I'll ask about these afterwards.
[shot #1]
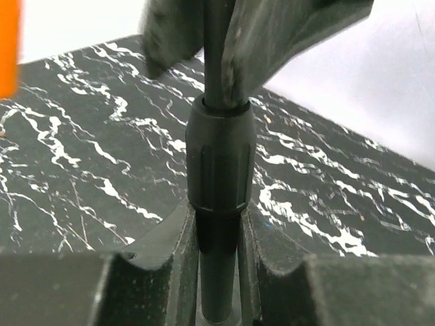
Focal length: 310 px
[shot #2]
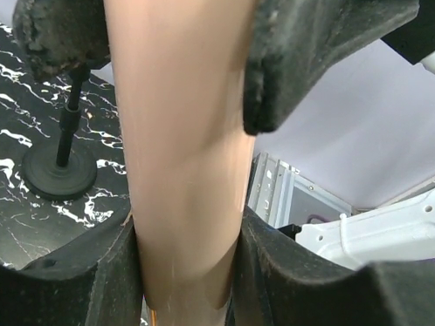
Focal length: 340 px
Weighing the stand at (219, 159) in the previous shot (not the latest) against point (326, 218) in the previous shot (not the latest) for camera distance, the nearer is the stand at (219, 159) in the previous shot (not the latest).
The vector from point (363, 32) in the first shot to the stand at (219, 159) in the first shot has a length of 500 mm.
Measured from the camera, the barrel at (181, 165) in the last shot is 73 mm away.
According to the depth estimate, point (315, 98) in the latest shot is 606 mm from the camera.
